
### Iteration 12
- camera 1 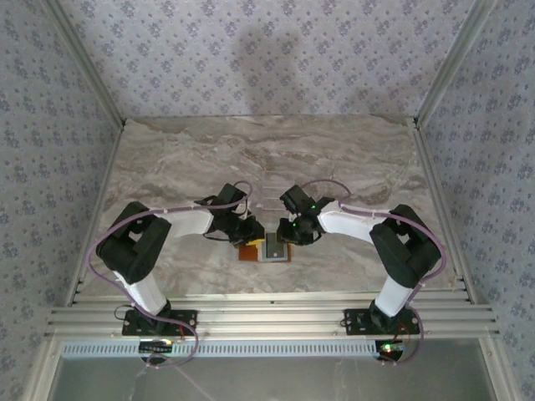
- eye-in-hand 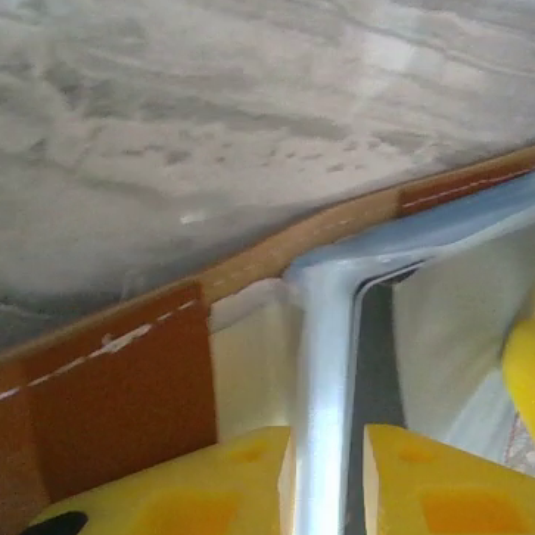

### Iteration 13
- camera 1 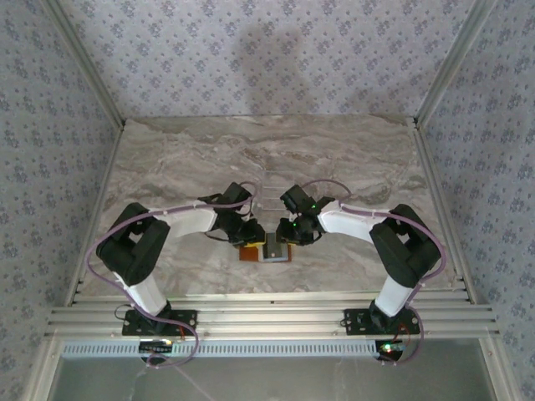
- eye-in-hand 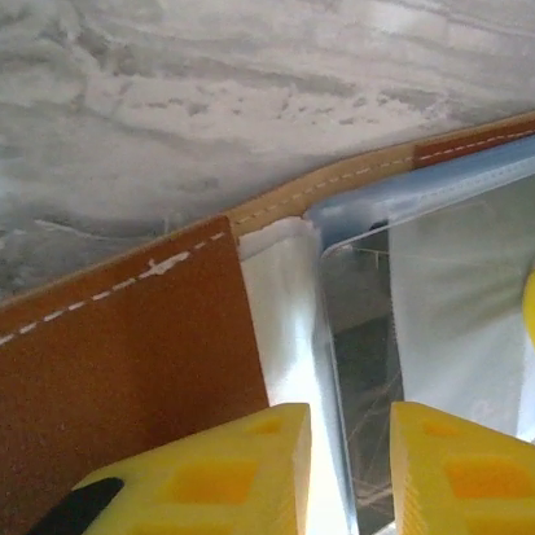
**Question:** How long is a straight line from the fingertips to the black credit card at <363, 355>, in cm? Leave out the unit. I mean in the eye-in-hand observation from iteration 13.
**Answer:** 1.4

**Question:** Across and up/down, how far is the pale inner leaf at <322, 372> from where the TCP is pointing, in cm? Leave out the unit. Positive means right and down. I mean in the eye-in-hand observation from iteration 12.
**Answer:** [-0.1, -1.3]

